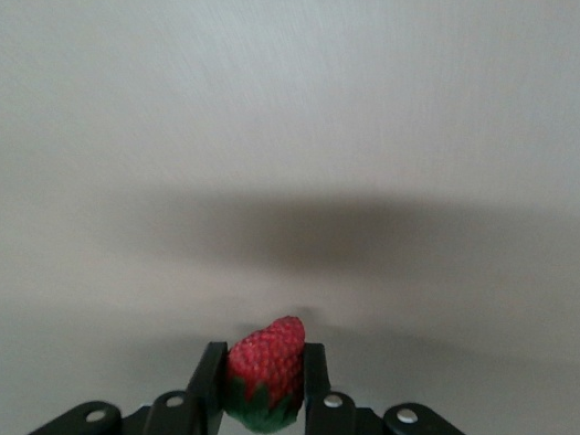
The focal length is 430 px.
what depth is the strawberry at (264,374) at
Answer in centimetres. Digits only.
13.9
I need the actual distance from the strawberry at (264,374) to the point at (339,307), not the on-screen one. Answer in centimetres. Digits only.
5.1
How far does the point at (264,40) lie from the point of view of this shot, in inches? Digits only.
6.2
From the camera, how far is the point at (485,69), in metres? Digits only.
0.156
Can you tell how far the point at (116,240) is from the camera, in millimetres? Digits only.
177
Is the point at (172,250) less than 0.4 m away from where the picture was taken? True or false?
true
